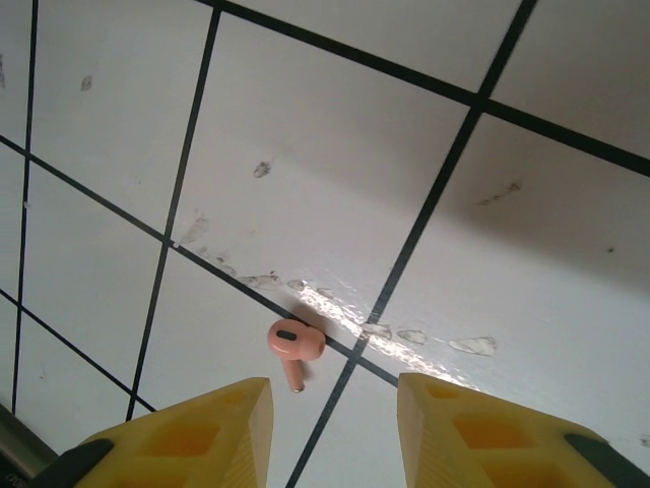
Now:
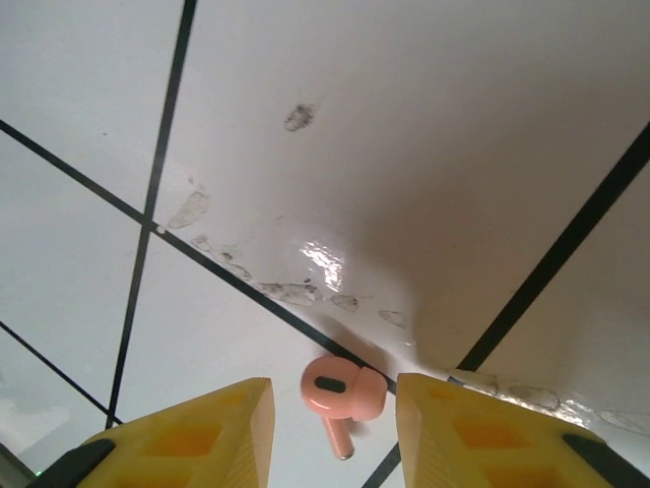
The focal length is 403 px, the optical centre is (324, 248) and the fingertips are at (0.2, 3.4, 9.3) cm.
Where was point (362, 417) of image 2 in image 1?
[307, 358]
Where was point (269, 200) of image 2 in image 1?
[246, 221]
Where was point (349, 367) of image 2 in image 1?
[299, 325]
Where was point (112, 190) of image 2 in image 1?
[142, 219]
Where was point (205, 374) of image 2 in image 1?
[205, 349]
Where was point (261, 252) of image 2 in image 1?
[242, 255]
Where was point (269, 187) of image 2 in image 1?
[246, 212]
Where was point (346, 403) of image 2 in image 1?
[297, 348]
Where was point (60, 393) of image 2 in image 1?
[92, 381]
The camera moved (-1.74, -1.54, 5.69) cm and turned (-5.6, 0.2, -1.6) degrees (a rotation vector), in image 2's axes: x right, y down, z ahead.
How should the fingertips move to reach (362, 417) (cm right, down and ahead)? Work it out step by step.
Match in image 1: (307, 358)
Lens distortion: small
Corrected for the turn = (307, 358) rotated by (5.6, -0.2, 1.6) degrees = (304, 316)
Shift in y = 316 - 417 = -101 px
Pixels from centre = 316 - 248 = 68 px
Depth = (focal length * move down - pixels from centre * move ahead) / shift = (403 * (-1.54) - 68 * 5.69) / (-101) = (-620.62 - 386.92) / (-101) = -1007.54 / (-101) = 10.0 cm
Right of the camera = (x - centre x) * depth / focal length = (362 - 324) * 10.0 / 403 = 0.9 cm
Down from the camera = (y - centre y) * depth / focal length = (417 - 248) * 10.0 / 403 = 4.2 cm
From the fingertips = (right, down, depth) - fingertips = (0.9, 4.2, 10.0) - (0.2, 3.4, 9.3) = (0.7, 0.8, 0.7) cm
Would the fingertips close on that exact spot? maybe
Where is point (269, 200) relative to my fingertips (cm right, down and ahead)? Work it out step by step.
Match in image 1: (246, 221)
Lens distortion: small
Corrected for the turn = (246, 221) rotated by (5.6, -0.2, 1.6) degrees = (245, 179)
Shift in x = 245 - 269 = -24 px
Pixels from centre = 245 - 324 = -79 px
Depth = (focal length * move right - pixels from centre * move ahead) / shift = (403 * (-1.74) - (-79) * 5.69) / (-24) = (-701.22 - (-449.51)) / (-24) = -251.71 / (-24) = 10.5 cm
Right of the camera = (x - centre x) * depth / focal length = (269 - 324) * 10.5 / 403 = -1.4 cm
Down from the camera = (y - centre y) * depth / focal length = (200 - 248) * 10.5 / 403 = -1.3 cm
From the fingertips = (right, down, depth) - fingertips = (-1.4, -1.3, 10.5) - (0.2, 3.4, 9.3) = (-1.6, -4.7, 1.2) cm
Would the fingertips close on that exact spot? no
